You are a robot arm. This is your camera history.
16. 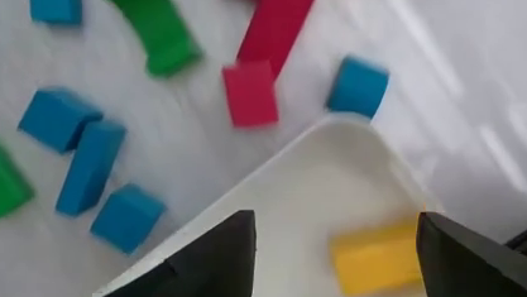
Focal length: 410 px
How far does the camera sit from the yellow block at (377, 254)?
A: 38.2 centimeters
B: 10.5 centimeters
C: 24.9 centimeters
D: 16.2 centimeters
C: 24.9 centimeters
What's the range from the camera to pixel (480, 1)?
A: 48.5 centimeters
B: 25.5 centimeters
B: 25.5 centimeters
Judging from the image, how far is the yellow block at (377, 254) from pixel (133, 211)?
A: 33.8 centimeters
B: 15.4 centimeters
B: 15.4 centimeters
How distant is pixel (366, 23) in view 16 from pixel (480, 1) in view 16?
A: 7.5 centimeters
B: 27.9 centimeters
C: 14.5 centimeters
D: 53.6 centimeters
A: 7.5 centimeters
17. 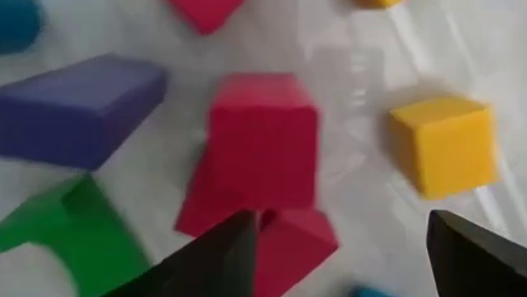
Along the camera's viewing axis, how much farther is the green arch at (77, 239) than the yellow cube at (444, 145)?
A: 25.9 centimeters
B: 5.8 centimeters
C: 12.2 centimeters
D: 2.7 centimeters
D: 2.7 centimeters
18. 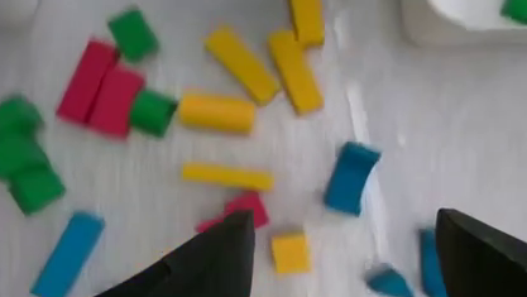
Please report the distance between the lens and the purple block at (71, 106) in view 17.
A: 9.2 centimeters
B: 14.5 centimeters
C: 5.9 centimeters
A: 9.2 centimeters
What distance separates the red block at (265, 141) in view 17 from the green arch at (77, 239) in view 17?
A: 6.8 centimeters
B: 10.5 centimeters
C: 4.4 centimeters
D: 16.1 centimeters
B: 10.5 centimeters
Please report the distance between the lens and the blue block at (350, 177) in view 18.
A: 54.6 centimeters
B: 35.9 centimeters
B: 35.9 centimeters
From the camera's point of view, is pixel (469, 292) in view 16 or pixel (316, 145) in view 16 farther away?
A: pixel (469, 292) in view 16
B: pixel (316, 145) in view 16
B: pixel (316, 145) in view 16
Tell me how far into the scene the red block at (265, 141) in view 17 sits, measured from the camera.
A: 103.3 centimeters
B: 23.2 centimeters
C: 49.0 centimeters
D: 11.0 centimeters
D: 11.0 centimeters
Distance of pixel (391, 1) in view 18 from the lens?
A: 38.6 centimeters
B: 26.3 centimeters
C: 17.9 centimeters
A: 38.6 centimeters
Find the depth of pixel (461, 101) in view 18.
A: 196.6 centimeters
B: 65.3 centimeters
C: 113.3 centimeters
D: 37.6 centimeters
D: 37.6 centimeters
